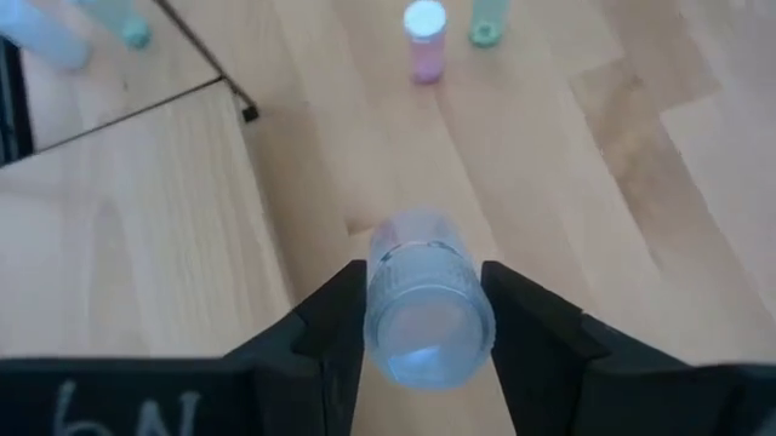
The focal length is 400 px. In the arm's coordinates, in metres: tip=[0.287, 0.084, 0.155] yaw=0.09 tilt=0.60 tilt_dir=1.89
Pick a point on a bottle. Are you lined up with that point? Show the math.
Bottle: at (429, 321)
Going straight down, the gripper lands at: (426, 285)
Offset right in the image ≈ 0.002 m
Offset up in the image ≈ -0.009 m
Image right, in the arm's axes = (cos(yaw), sin(yaw)) = (cos(0.09), sin(0.09)) = (0.996, 0.090)
Image up, in the arm's axes = (-sin(yaw), cos(yaw)) = (-0.090, 0.996)
Move = offset right * image right + offset up * image up = 0.002 * (0.996, 0.090) + (-0.009) * (-0.090, 0.996) = (0.003, -0.009) m
New position = tip + move = (0.287, 0.084) + (0.003, -0.009) = (0.290, 0.075) m
Distance to move = sqrt(0.003^2 + (-0.009)^2) = 0.009 m
Lined up (within 0.02 m)? 0.009 < 0.02, so yes
